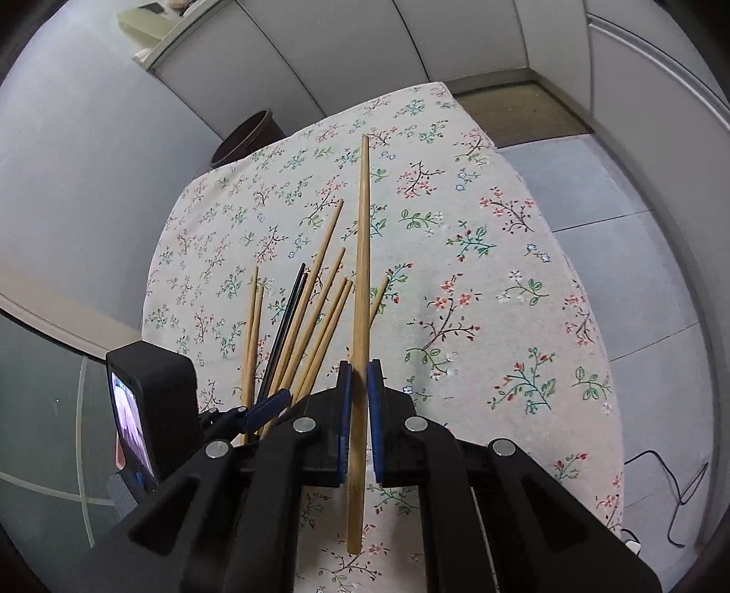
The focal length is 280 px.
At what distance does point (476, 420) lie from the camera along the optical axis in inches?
6.80

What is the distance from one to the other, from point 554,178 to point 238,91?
103.1cm

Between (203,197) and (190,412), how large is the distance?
1.720ft

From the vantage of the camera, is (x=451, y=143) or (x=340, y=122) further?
(x=340, y=122)

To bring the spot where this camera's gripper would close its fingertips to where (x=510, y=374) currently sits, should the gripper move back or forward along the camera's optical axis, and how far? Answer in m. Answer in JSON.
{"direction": "forward", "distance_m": 0.045}

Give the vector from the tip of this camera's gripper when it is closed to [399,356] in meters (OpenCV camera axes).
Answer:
(0.031, 0.006, 0.091)

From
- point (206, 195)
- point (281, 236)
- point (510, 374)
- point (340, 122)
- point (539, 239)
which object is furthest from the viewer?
point (206, 195)

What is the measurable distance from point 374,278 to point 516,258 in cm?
13.0

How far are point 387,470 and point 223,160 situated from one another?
0.87 meters

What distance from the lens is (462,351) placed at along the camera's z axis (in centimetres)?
19.8

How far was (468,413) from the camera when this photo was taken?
0.582 feet

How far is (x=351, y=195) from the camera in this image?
1.038 feet

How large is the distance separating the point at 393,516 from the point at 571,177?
780 millimetres

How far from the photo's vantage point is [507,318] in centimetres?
19.0

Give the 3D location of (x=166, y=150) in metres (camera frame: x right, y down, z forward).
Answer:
(-0.621, -0.486, 0.644)

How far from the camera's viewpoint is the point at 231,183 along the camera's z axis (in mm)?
480

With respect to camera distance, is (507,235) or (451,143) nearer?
(507,235)

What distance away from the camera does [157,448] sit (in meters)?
0.08

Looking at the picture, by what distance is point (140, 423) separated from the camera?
0.08 m

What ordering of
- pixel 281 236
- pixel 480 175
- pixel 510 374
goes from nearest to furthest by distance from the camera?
pixel 510 374 → pixel 480 175 → pixel 281 236

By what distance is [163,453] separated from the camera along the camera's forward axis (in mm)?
83

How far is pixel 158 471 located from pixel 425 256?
0.808 ft

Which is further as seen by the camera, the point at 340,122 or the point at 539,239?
the point at 340,122

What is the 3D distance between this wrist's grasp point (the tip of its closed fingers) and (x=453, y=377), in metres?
0.10

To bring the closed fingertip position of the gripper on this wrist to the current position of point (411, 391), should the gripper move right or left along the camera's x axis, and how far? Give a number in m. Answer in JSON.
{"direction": "right", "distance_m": 0.038}

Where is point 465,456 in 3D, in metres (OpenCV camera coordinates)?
(0.029, 0.043, 0.066)

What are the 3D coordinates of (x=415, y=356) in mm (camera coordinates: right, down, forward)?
(43, 42, 214)
